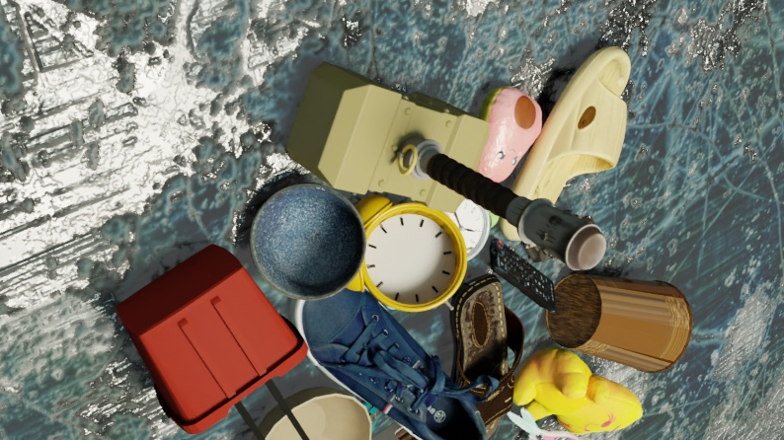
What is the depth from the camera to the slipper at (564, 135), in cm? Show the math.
Edge pixels: (628, 54), (549, 201)
Actual size across the view ≈ 19.6 cm
Apparent size = √((628 − 549)² + (201 − 54)²) = 167 px
Focal length ≈ 910 px
Distance from the camera = focal length × actual size / apparent size = 910 × 19.6 / 167 = 106.8 cm
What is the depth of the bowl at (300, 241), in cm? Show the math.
Edge pixels: (307, 183), (307, 300)
Actual size across the view ≈ 11.7 cm
Apparent size = 300 − 183 = 117 px
Distance from the camera = focal length × actual size / apparent size = 910 × 11.7 / 117 = 91.0 cm
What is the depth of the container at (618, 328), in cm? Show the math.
Edge pixels: (554, 293), (691, 335)
Actual size across the view ≈ 19.6 cm
Apparent size = √((691 − 554)² + (335 − 293)²) = 143 px
Distance from the camera = focal length × actual size / apparent size = 910 × 19.6 / 143 = 124.7 cm
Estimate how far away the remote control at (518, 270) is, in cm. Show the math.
Edge pixels: (489, 250), (554, 298)
Actual size across the view ≈ 10.3 cm
Apparent size = √((554 − 489)² + (298 − 250)²) = 81 px
Distance from the camera = focal length × actual size / apparent size = 910 × 10.3 / 81 = 115.7 cm
